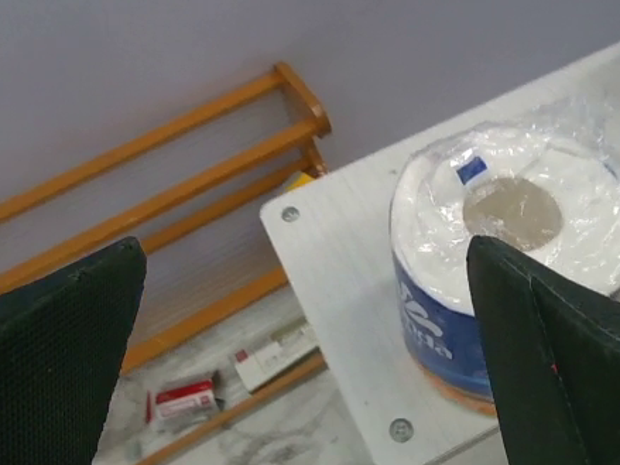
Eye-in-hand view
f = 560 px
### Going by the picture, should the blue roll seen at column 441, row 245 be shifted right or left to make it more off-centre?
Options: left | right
right

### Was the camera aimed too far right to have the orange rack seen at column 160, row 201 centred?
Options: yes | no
yes

